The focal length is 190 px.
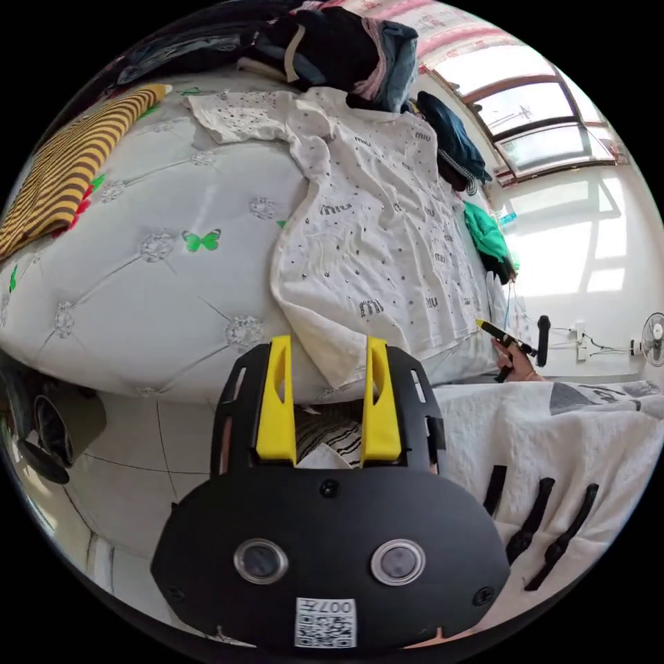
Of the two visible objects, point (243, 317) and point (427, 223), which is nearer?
point (243, 317)

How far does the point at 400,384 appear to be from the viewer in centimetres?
8.7

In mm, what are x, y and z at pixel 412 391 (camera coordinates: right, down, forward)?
(36, 24, 83)

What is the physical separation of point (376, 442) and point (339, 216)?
11.88 inches

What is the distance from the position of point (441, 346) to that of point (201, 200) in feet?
1.51

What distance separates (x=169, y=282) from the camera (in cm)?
14.6

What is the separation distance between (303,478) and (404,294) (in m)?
0.31

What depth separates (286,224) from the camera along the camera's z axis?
0.22 metres

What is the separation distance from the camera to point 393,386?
0.281 ft

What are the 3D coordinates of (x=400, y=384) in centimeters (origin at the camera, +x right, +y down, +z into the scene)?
(3.1, 2.2, 8.6)

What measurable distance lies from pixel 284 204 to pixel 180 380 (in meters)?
0.25

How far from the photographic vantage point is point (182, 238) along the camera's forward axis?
0.15 m

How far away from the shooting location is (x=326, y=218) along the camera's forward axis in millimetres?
253

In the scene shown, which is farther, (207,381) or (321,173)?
(321,173)

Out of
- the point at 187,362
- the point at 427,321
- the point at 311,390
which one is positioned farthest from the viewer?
the point at 427,321

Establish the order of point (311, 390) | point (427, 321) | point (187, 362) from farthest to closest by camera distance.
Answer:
point (427, 321), point (311, 390), point (187, 362)

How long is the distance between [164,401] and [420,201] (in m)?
0.67

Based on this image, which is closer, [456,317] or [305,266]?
[305,266]

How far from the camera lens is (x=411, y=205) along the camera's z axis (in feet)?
1.28

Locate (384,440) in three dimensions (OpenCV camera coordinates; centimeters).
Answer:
(1.9, 3.8, 6.5)

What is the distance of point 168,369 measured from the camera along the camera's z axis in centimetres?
14.8

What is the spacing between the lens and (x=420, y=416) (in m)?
0.07

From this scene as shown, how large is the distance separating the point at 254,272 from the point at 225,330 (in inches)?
2.80
